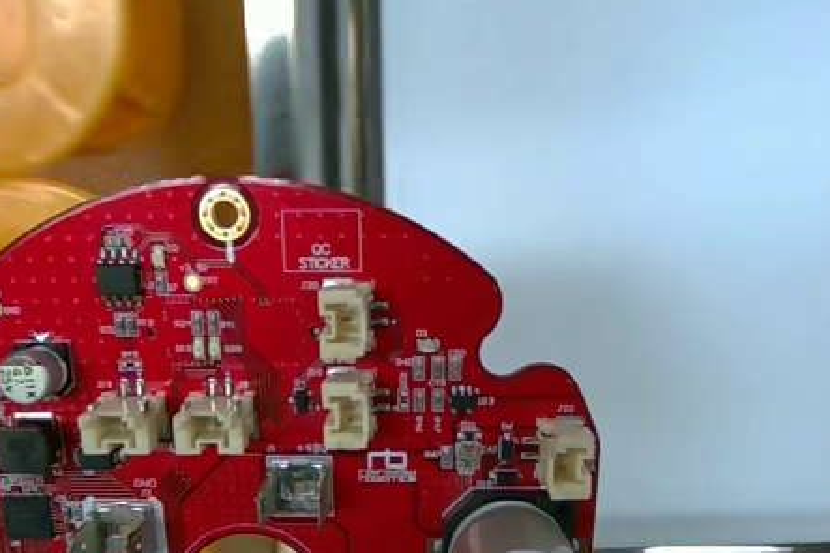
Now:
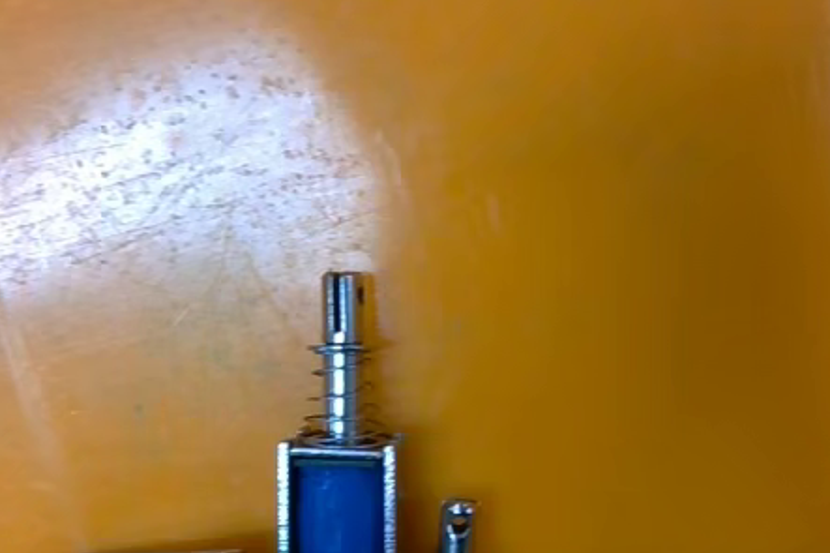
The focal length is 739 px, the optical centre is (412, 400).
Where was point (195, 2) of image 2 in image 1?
out of view
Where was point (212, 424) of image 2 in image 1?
out of view
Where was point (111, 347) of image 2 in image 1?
out of view
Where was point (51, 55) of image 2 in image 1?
out of view
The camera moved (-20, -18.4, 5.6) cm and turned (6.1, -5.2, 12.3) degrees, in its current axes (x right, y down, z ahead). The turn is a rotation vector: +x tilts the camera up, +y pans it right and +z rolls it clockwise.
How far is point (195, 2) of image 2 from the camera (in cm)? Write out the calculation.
Match in image 1: out of view, so can't triangulate
Depth by eye ≈ 9.7 cm
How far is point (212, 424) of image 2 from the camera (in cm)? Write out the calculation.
Match in image 1: out of view, so can't triangulate
Depth by eye ≈ 10.9 cm
